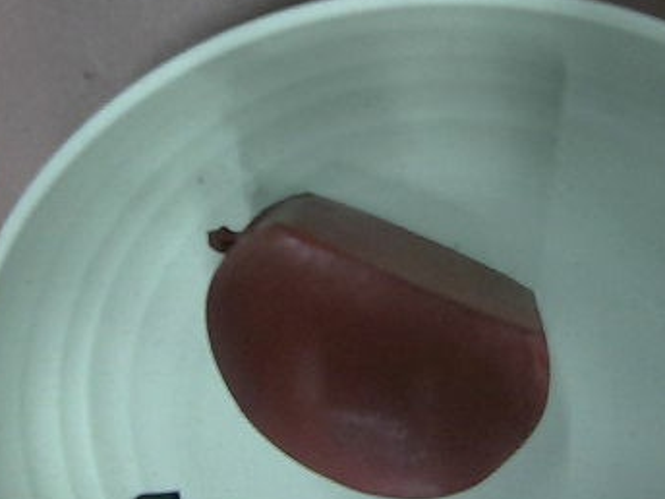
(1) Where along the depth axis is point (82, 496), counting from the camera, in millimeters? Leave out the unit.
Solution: 208
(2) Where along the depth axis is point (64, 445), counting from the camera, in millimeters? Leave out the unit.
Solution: 203
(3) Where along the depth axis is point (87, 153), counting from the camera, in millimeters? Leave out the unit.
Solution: 161
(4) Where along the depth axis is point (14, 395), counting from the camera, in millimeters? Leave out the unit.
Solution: 191
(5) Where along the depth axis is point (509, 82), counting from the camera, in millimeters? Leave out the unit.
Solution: 163
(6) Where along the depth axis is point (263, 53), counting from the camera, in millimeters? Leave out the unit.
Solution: 155
